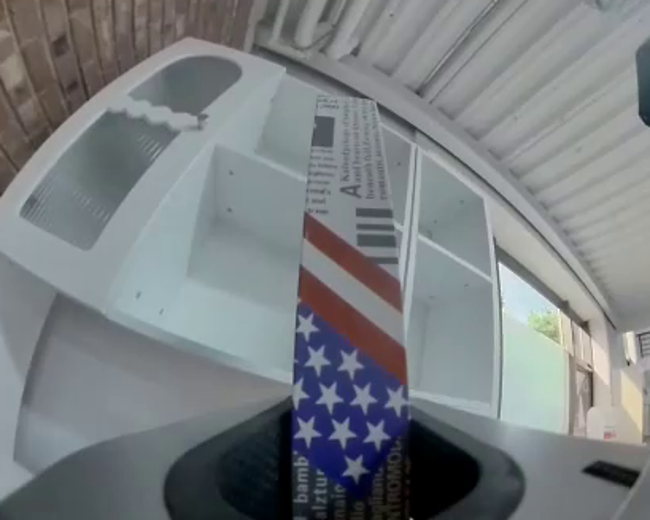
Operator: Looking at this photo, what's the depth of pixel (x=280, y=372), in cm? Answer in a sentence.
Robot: The camera sees pixel (x=280, y=372) at a depth of 29 cm.
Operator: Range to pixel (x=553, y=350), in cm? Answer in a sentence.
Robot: Relative to the camera, pixel (x=553, y=350) sits at a depth of 181 cm.
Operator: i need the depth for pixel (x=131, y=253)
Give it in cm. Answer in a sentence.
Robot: The depth of pixel (x=131, y=253) is 26 cm.
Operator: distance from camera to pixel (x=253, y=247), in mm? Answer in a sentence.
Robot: The camera sees pixel (x=253, y=247) at a depth of 595 mm.
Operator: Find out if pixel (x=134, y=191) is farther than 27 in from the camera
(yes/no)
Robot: no
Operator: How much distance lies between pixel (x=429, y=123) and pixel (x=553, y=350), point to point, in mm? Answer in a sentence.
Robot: Measured point to point, pixel (x=429, y=123) and pixel (x=553, y=350) are 2573 mm apart.
